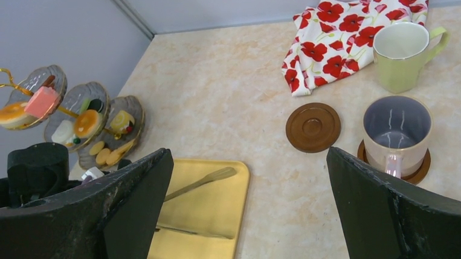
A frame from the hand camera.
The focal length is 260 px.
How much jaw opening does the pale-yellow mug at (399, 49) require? roughly 3.6 inches
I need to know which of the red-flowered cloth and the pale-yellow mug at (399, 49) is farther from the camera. the red-flowered cloth
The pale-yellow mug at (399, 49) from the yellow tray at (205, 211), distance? roughly 18.8 inches
